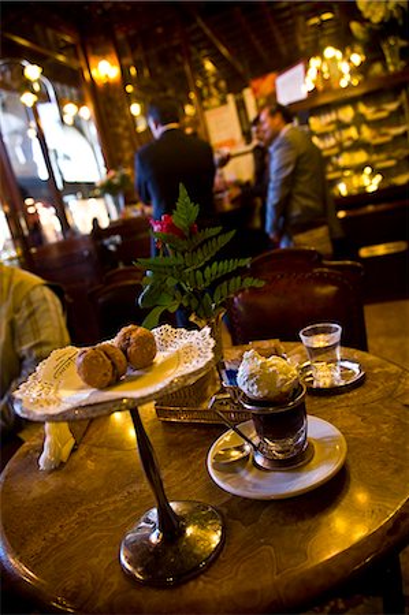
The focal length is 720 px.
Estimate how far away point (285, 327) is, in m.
1.254
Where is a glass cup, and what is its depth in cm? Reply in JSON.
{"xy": [279, 429], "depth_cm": 75.6}
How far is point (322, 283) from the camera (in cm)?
121.9
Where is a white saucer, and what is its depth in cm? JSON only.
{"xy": [279, 479], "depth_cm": 74.8}
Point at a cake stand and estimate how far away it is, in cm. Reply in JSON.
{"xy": [164, 522], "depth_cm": 71.0}
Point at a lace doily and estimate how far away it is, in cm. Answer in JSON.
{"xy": [136, 386], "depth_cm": 63.9}
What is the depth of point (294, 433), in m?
0.765
